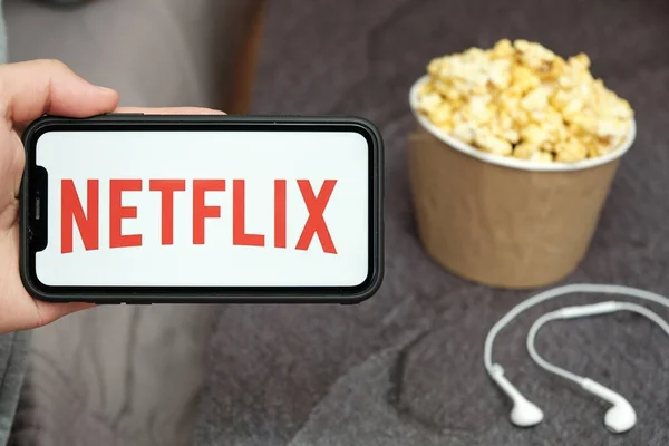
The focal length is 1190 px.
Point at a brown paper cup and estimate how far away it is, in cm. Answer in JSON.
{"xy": [504, 207], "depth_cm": 67.8}
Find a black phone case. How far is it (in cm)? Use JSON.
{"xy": [230, 290], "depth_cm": 49.5}
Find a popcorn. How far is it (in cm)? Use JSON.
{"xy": [524, 104], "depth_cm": 65.6}
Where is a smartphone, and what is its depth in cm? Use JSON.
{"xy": [201, 211], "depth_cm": 48.9}
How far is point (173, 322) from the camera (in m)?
0.612
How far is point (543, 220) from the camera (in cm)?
68.2
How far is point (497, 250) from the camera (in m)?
0.707
